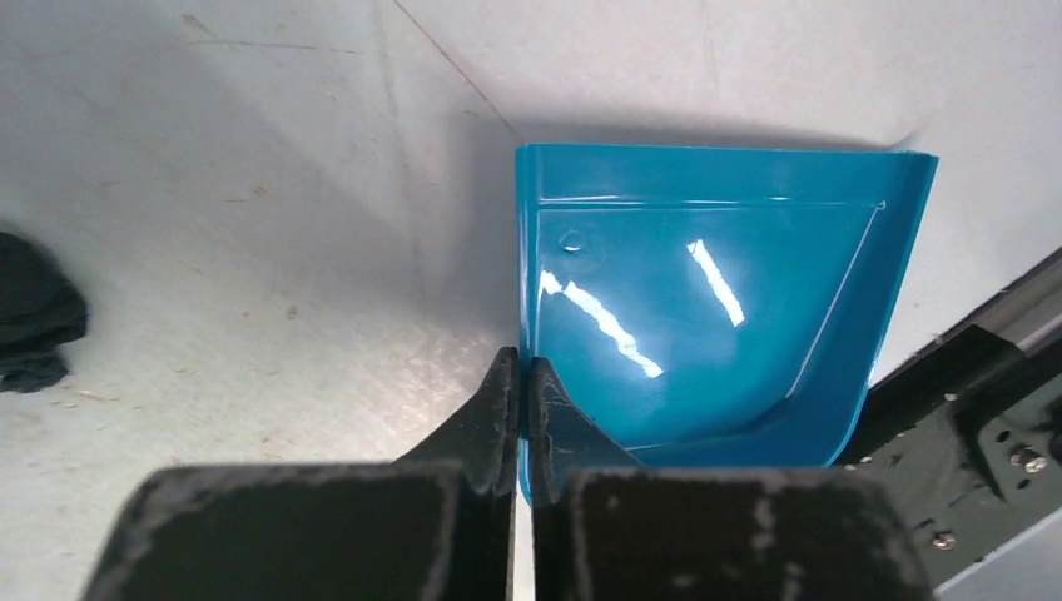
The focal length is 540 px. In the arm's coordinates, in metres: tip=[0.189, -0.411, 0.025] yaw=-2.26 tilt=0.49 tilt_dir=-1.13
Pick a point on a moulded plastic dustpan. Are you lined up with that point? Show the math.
Moulded plastic dustpan: at (713, 257)
Going straight down, the gripper lands at: (518, 342)
Offset right in the picture ≈ 0.059 m
Offset up in the picture ≈ 0.023 m
Picture right, in the arm's axes = (cos(yaw), sin(yaw)) = (cos(-2.26), sin(-2.26)) = (-0.636, -0.772)
Picture up, in the arm's axes = (-sin(yaw), cos(yaw)) = (0.772, -0.636)
Move = offset right × picture right + offset up × picture up = 0.059 × (-0.636, -0.772) + 0.023 × (0.772, -0.636) = (-0.020, -0.060) m
Target = tip + move = (0.189, -0.411) + (-0.020, -0.060) = (0.169, -0.471) m
Length of the move = √((-0.020)² + (-0.060)²) = 0.063 m
Lined up (within 0.02 m)? 0.063 ≥ 0.02, so no
